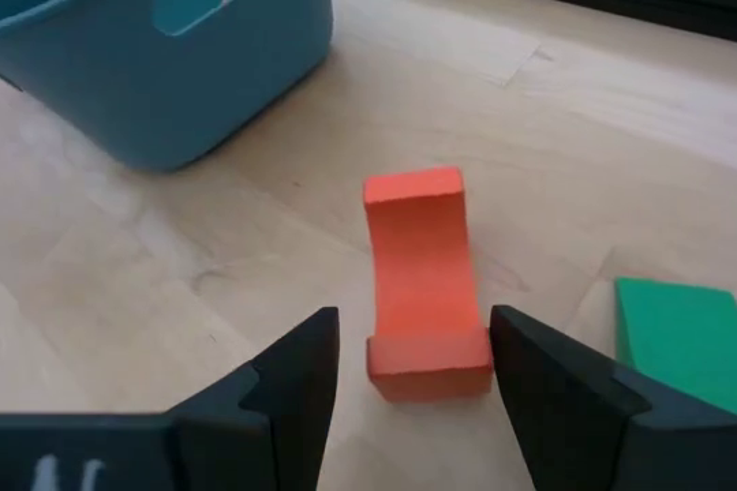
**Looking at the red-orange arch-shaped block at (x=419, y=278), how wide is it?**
2.8 centimeters

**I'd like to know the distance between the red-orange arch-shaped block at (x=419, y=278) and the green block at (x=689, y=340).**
6.9 centimeters

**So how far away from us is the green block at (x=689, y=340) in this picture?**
10.9 centimeters

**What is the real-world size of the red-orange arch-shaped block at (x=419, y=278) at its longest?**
6.3 centimeters

